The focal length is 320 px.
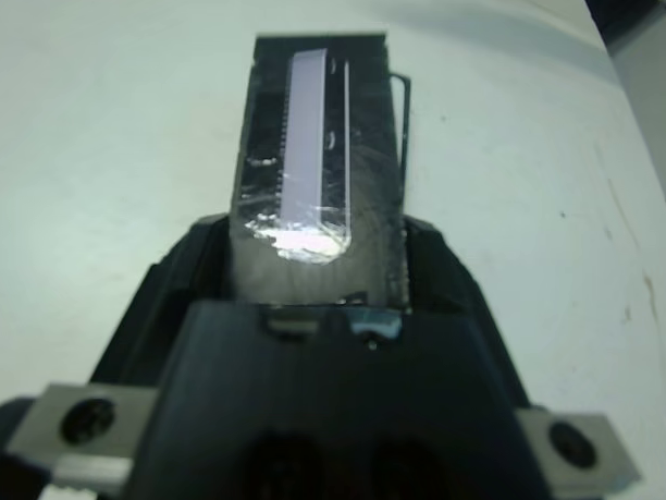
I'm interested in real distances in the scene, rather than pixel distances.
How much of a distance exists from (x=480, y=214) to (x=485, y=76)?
12.6 centimetres

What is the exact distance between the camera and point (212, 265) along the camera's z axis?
8.7 cm

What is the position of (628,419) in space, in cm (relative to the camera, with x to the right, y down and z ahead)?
(14.0, 8.1, 15.7)

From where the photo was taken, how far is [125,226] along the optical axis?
0.412 ft

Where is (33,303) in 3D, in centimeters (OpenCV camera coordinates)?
(-10.6, 1.9, 10.5)

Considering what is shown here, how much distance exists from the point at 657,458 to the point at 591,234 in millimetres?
119

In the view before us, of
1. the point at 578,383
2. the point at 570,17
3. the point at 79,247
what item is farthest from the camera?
the point at 570,17

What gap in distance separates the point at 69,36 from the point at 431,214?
0.215 metres

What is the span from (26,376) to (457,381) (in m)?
0.129

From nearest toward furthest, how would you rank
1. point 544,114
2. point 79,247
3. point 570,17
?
1. point 79,247
2. point 544,114
3. point 570,17

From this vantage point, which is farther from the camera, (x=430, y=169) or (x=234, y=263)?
(x=430, y=169)

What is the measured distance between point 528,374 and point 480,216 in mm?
81

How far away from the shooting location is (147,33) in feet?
0.568

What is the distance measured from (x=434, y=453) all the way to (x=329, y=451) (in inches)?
0.53

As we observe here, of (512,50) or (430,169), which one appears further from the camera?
(512,50)

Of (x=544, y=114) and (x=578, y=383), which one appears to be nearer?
(x=578, y=383)

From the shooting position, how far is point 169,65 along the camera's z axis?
16.7cm

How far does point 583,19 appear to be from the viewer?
33.4 cm

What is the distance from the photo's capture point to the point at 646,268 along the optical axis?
0.675 ft

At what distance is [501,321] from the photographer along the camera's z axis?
158mm

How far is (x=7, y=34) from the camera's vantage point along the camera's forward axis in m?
0.148

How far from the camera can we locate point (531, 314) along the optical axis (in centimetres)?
16.5

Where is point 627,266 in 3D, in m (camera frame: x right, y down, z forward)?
(0.175, 0.010, 0.201)
